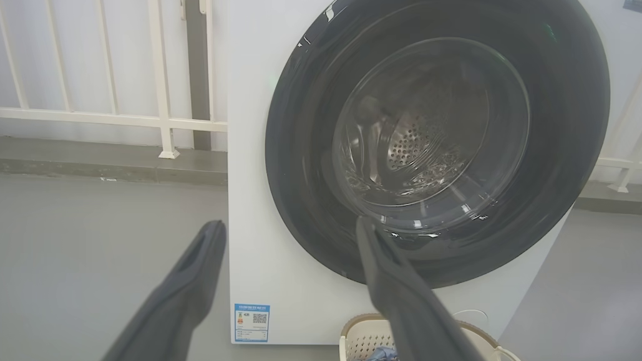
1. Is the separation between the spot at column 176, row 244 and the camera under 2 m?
yes
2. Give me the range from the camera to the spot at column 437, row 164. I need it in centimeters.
around 53.1 cm
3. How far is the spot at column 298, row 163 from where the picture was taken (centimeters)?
around 43.4 cm
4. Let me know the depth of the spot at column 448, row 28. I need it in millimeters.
around 400 mm
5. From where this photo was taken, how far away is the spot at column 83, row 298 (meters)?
around 0.671 m
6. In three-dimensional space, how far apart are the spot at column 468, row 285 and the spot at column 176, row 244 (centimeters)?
around 77.7 cm
